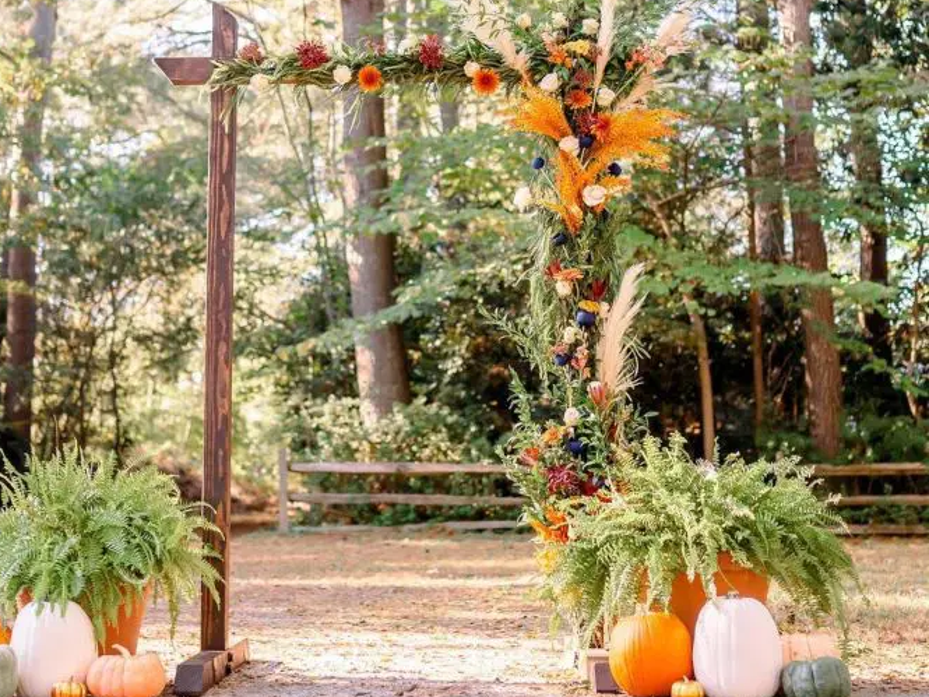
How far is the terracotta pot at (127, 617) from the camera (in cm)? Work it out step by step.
Edge pixels: (126, 588), (112, 652)
Actual span: about 26.0 cm
Span in the image = sqrt((126 - 112)^2 + (652 - 588)^2) = 66 px
Focal length: about 1360 px
Depth = focal length * actual span / span in the image = 1360 * 26.0 / 66 = 535.8 cm
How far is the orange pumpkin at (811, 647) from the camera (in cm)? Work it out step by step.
Edge pixels: (782, 649), (839, 643)
Actual span: about 21.9 cm
Span in the image = sqrt((839 - 782)^2 + (649 - 643)^2) = 57 px
Depth = focal length * actual span / span in the image = 1360 * 21.9 / 57 = 522.5 cm
